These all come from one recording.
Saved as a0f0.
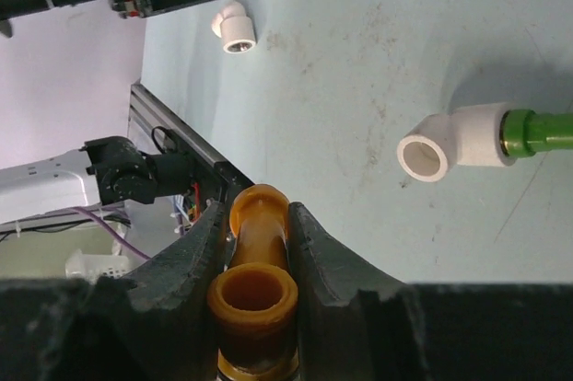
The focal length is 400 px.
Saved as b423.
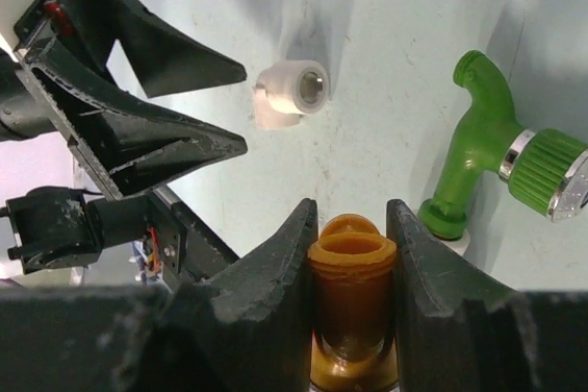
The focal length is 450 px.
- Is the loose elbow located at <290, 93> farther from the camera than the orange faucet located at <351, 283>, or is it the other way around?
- the loose elbow
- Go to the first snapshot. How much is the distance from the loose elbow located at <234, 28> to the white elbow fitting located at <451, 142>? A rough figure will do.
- ~11 inches
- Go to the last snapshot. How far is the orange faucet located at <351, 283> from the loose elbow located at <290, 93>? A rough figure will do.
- ~8 inches
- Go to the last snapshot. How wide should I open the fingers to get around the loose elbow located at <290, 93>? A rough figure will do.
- ~2 inches
